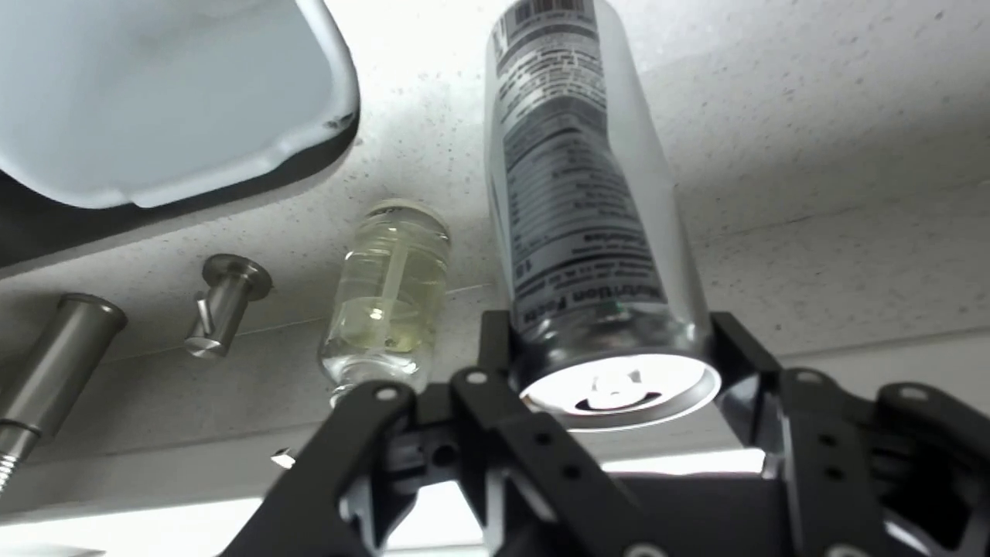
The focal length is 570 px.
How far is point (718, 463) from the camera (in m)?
0.290
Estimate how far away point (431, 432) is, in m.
0.115
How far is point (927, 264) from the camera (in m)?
0.336
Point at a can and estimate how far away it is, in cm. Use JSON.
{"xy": [613, 370], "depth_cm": 14.0}
